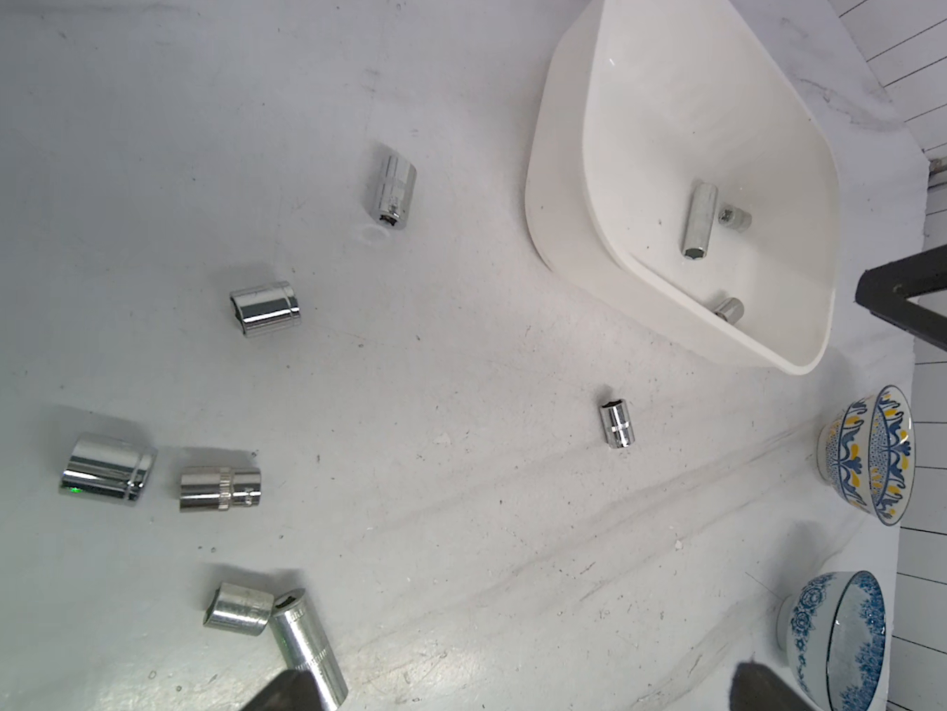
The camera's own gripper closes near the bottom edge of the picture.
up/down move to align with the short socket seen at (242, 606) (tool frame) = 0.055 m down
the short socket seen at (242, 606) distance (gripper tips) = 0.132 m
